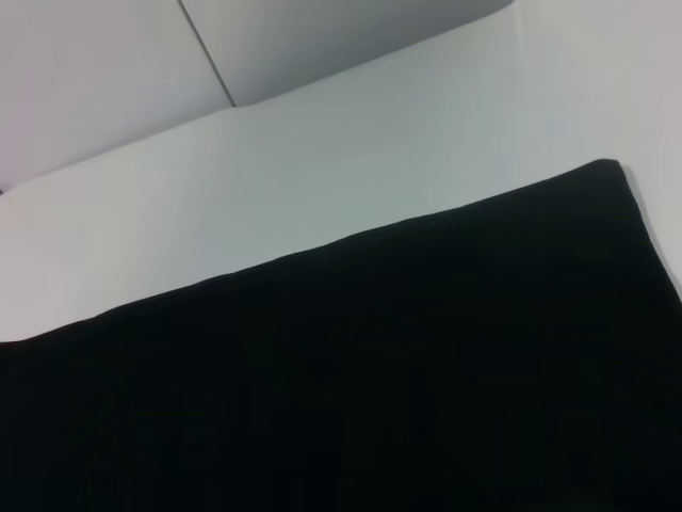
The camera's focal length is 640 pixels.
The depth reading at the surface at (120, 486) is 15 in.
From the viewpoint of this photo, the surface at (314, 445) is 14 in away.
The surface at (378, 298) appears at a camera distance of 17 in.
